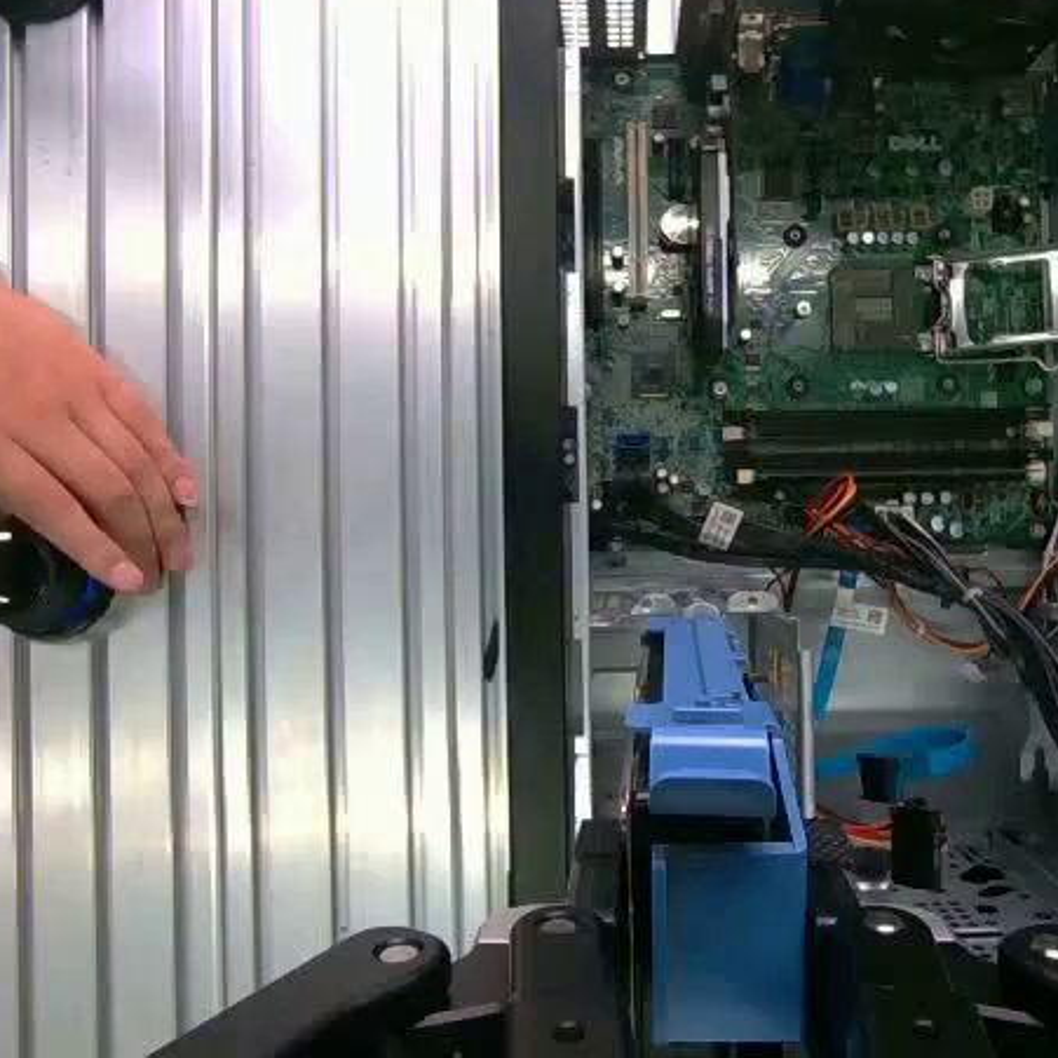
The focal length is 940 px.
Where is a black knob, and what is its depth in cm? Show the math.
Pixel: (29, 587)
Endpoints: (1, 624), (57, 552)
Size in pixels = √((57 - 1)² + (624 - 552)²) = 91 px
True size ≈ 4.1 cm
Distance = focal length · true size / size in pixels = 940 · 4.1 / 91 = 42.4 cm
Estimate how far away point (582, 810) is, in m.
0.307
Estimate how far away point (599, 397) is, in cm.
45.5
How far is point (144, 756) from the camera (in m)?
0.468
